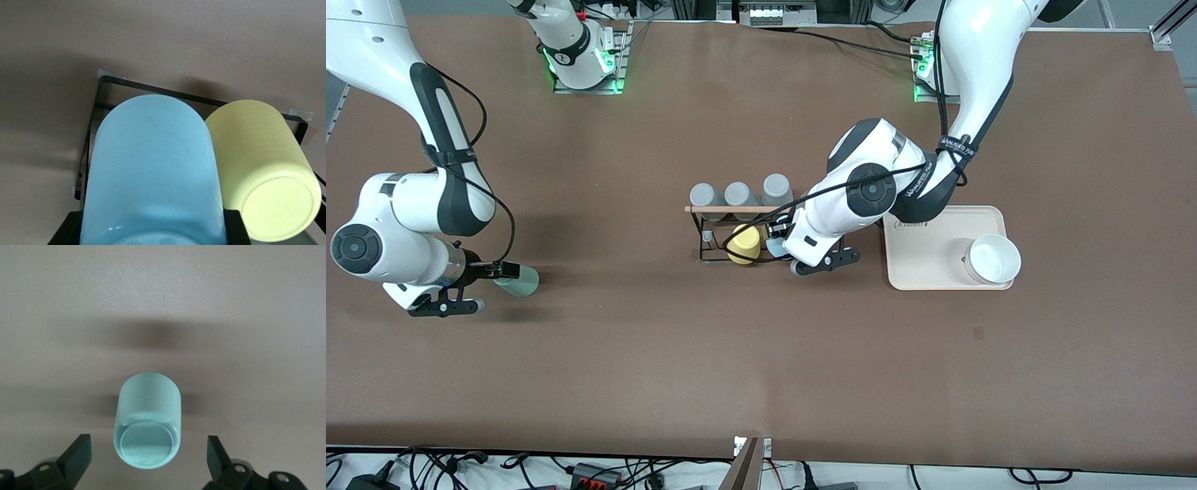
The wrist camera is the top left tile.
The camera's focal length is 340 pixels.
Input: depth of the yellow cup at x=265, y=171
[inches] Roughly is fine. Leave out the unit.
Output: 8
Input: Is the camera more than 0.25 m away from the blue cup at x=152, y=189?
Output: No.
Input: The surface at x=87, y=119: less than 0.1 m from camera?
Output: No.
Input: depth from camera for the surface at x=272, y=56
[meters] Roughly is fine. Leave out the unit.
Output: 0.34
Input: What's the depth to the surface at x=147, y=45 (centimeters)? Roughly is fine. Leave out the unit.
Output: 31
